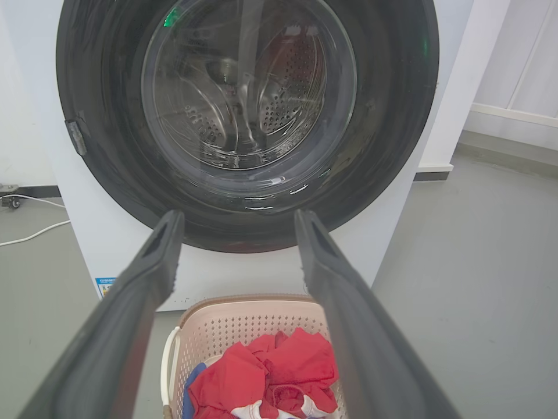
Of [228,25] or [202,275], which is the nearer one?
[228,25]

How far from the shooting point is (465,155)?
5.211 feet

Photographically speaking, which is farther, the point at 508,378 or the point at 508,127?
the point at 508,127

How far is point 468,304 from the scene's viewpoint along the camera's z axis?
0.764 metres

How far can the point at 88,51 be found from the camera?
0.994ft

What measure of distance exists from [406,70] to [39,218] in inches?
45.19

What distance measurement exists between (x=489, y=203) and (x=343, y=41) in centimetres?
111.0

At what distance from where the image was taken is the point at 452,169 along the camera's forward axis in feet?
4.320

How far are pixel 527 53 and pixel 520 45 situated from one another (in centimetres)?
5.6

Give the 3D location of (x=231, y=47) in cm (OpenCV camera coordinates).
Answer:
(-6.7, -23.2, 39.2)

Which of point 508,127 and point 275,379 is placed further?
point 508,127

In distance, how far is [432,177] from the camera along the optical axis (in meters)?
1.318

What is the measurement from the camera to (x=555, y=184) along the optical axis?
1.362 metres

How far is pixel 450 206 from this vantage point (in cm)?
114.9

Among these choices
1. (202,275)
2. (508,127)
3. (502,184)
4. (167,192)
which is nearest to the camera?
(167,192)

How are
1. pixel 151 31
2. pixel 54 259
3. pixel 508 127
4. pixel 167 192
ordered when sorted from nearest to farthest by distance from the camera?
pixel 151 31 < pixel 167 192 < pixel 54 259 < pixel 508 127

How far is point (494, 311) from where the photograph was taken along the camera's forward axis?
0.751m

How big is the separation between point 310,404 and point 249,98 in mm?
463

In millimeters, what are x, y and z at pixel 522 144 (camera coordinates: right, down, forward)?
(1319, -353, 1631)

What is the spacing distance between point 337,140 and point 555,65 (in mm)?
1682

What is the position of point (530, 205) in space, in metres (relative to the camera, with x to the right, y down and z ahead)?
(0.983, -0.016, 1.189)

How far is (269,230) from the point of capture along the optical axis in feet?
1.574

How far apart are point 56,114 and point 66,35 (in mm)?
111
